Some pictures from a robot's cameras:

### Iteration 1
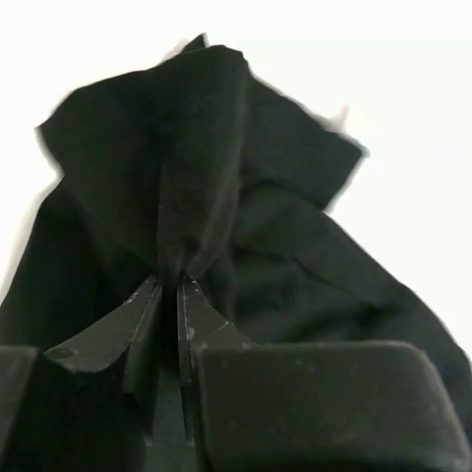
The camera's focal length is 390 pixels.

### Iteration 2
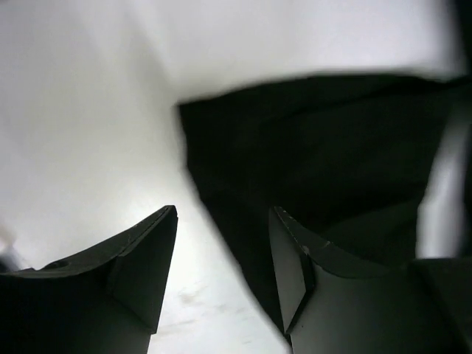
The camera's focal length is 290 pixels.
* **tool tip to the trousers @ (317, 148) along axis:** 0.08 m

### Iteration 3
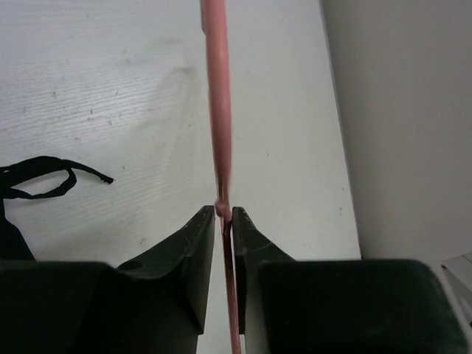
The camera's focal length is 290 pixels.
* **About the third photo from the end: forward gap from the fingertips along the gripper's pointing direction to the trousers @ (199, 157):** 0.08 m
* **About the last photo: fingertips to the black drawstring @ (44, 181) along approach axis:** 0.07 m
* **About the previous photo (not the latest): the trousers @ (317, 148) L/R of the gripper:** right
